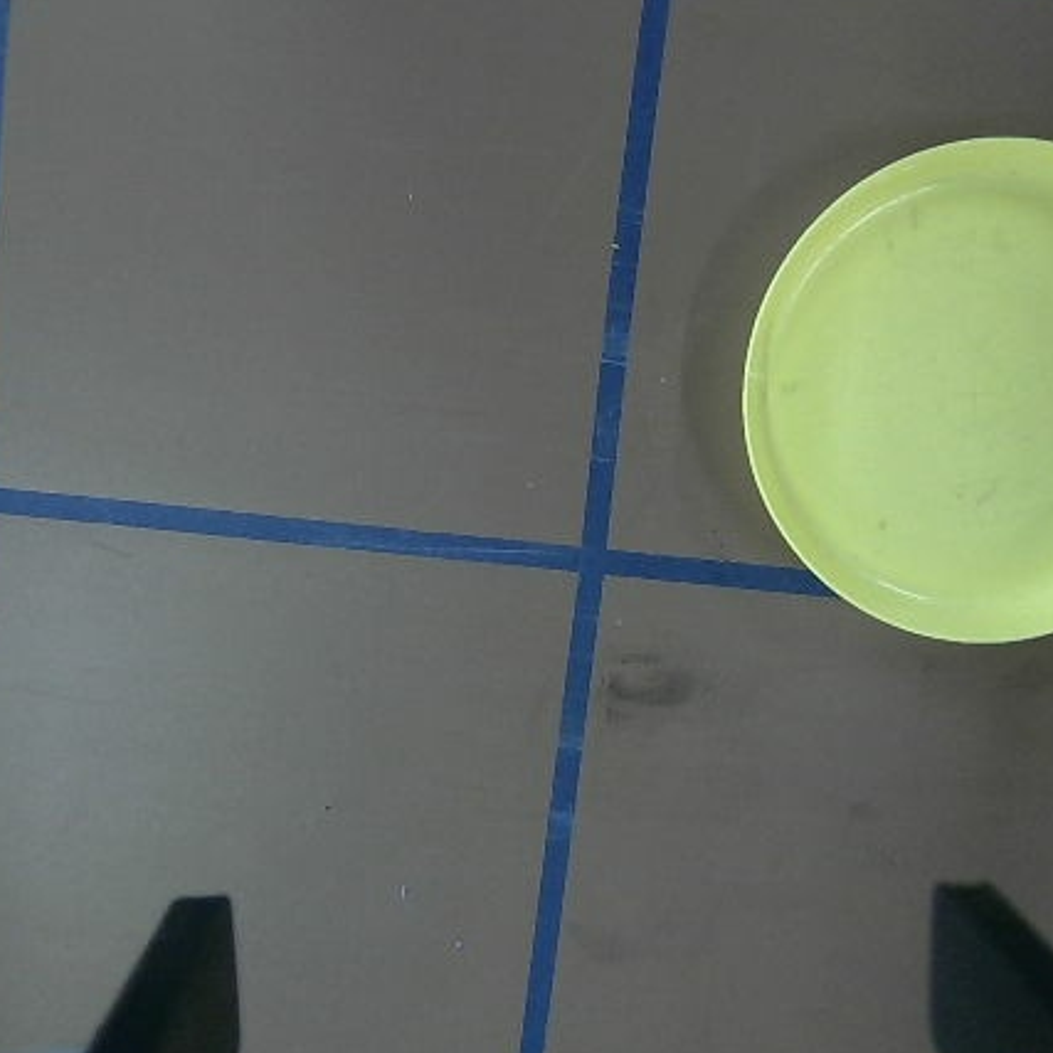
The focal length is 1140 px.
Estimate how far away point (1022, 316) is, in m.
0.430
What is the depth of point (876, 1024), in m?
0.462
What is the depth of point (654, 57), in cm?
42.2
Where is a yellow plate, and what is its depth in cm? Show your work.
Position in the image: (995, 388)
Edge pixels: (992, 139), (992, 642)
Size in pixels = 642 − 139 = 503 px
Physical size ≈ 18.6 cm
Distance = focal length × physical size ÷ size in pixels = 1140 × 18.6 ÷ 503 = 42.2 cm
